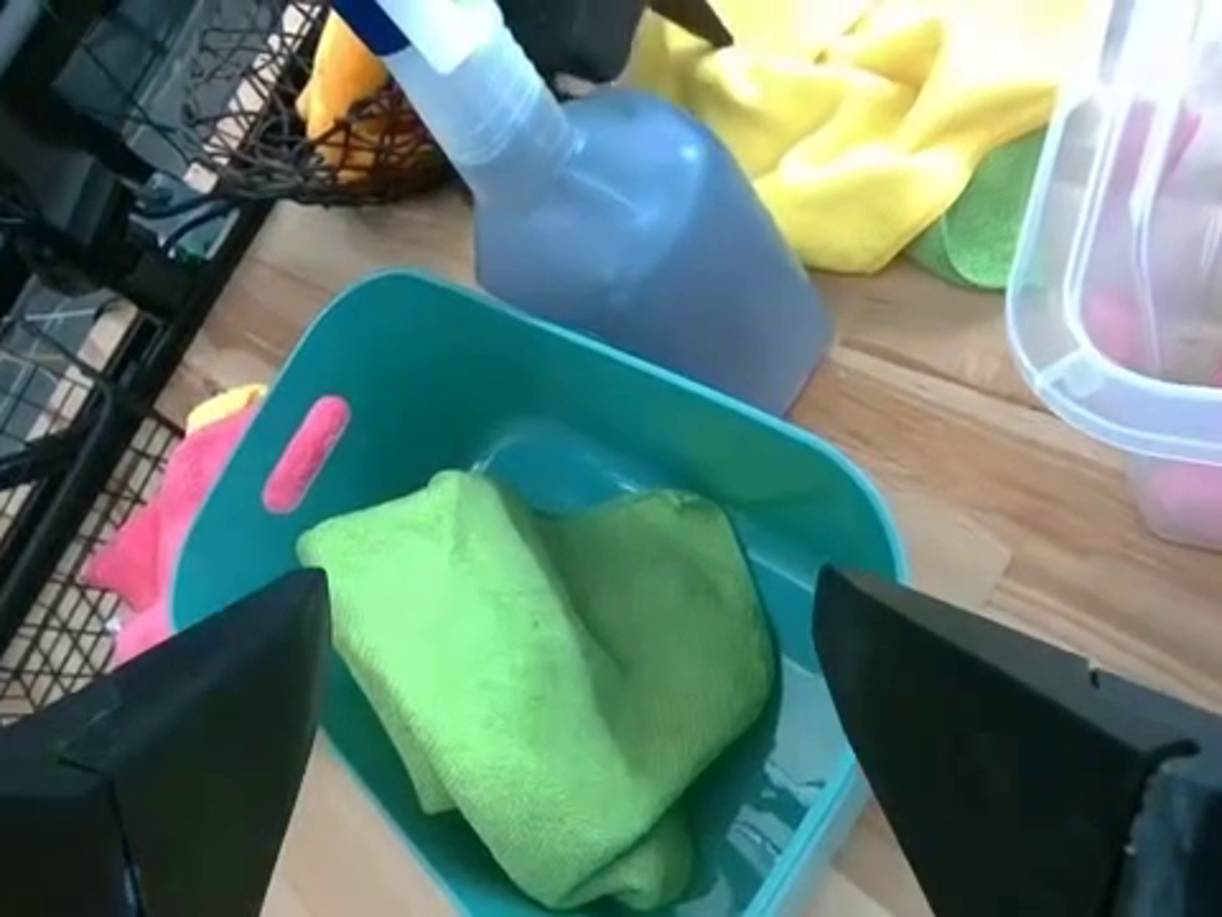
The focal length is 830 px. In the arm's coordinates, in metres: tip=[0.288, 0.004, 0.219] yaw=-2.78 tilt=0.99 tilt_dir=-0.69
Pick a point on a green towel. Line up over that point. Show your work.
Green towel: at (553, 640)
Going straight down, the gripper lands at: (950, 762)
Error right in the image ≈ -0.105 m
Error up in the image ≈ 0.041 m
Image right, in the arm's axes = (cos(yaw), sin(yaw)) = (cos(-2.78), sin(-2.78)) = (-0.935, -0.354)
Image up, in the arm's axes = (-sin(yaw), cos(yaw)) = (0.354, -0.935)
Move = error right · image right + error up · image up = -0.105 · (-0.935, -0.354) + 0.041 · (0.354, -0.935) = (0.113, -0.001) m
Goal = tip + move = (0.288, 0.004) + (0.113, -0.001) = (0.401, 0.003) m
Distance to move = √(0.113² + (-0.001)²) = 0.113 m
Lined up before the move (within 0.02 m)? 0.113 ≥ 0.02, so no
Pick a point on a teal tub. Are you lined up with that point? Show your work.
Teal tub: at (479, 390)
Going straight down, the gripper lands at: (950, 762)
Error right in the image ≈ -0.162 m
Error up in the image ≈ 0.176 m
Image right, in the arm's axes = (cos(yaw), sin(yaw)) = (cos(-2.78), sin(-2.78)) = (-0.935, -0.354)
Image up, in the arm's axes = (-sin(yaw), cos(yaw)) = (0.354, -0.935)
Move = error right · image right + error up · image up = -0.162 · (-0.935, -0.354) + 0.176 · (0.354, -0.935) = (0.214, -0.107) m
Goal = tip + move = (0.288, 0.004) + (0.214, -0.107) = (0.502, -0.103) m
Distance to move = √(0.214² + (-0.107)²) = 0.239 m
Lined up (within 0.02 m)? 0.239 ≥ 0.02, so no
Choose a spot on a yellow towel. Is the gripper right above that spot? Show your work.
Yellow towel: at (864, 92)
Going straight down, the gripper lands at: (950, 762)
Error right in the image ≈ 0.031 m (measured in the arm's xy plane; from this camera angle, the point appears left of the landing spot)
Error up in the image ≈ 0.250 m
Image right, in the arm's axes = (cos(yaw), sin(yaw)) = (cos(-2.78), sin(-2.78)) = (-0.935, -0.354)
Image up, in the arm's axes = (-sin(yaw), cos(yaw)) = (0.354, -0.935)
Move = error right · image right + error up · image up = 0.031 · (-0.935, -0.354) + 0.250 · (0.354, -0.935) = (0.060, -0.245) m
Goal = tip + move = (0.288, 0.004) + (0.060, -0.245) = (0.348, -0.241) m
Distance to move = √(0.060² + (-0.245)²) = 0.252 m
Lined up (within 0.02 m)? 0.252 ≥ 0.02, so no
